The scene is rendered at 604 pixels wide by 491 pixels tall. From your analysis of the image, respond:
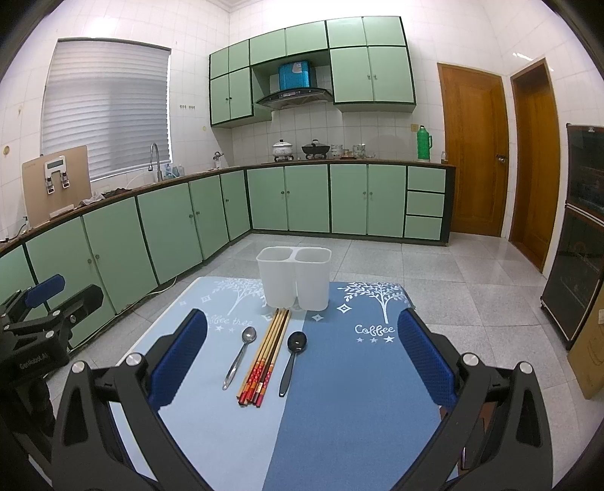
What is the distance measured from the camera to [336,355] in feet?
1.201

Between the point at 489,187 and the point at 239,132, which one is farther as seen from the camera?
the point at 239,132

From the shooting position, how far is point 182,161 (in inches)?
84.57

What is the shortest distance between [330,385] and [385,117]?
2.615 m

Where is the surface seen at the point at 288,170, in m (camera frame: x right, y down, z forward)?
(-0.136, -0.753, 2.229)

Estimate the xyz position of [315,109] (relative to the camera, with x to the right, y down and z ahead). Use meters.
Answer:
(0.147, -1.603, 2.378)

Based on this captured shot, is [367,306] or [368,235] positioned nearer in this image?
[367,306]

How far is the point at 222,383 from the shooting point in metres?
0.314

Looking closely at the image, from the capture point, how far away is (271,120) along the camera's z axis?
8.534 ft

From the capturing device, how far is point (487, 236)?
212.2cm

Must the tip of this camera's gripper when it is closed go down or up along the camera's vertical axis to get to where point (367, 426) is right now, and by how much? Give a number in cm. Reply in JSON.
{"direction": "down", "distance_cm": 20.6}

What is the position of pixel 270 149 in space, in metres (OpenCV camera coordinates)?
(-0.404, -1.230, 2.756)

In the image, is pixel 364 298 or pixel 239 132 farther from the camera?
pixel 239 132

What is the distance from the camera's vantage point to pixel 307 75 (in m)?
1.987

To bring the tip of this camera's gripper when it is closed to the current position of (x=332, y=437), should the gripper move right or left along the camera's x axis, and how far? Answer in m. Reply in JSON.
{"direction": "right", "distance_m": 0.037}

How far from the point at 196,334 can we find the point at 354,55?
8.122ft

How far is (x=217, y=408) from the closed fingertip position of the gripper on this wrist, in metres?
0.278

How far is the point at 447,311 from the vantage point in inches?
44.27

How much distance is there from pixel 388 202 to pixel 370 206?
0.170m

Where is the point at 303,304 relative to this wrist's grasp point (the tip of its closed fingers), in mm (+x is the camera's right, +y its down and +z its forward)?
(1, 89, 361)

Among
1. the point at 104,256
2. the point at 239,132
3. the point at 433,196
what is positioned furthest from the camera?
the point at 239,132

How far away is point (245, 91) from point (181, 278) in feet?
6.820

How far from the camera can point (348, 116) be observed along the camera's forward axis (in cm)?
228.8

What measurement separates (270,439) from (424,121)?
277.3 centimetres

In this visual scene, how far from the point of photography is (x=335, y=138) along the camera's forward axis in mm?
2438

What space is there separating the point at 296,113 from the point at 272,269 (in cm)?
259.5

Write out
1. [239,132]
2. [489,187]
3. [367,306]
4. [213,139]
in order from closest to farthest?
[367,306] → [489,187] → [213,139] → [239,132]
